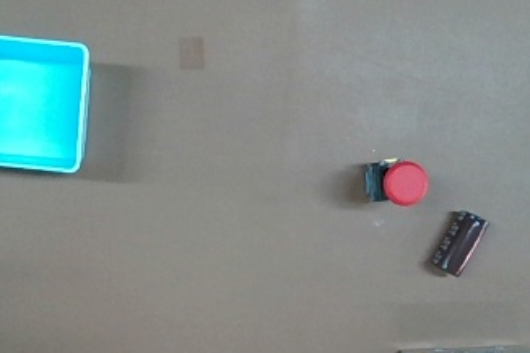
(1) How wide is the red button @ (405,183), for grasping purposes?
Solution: 4.0 centimetres
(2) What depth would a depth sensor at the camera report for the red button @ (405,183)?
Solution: 54.3 centimetres
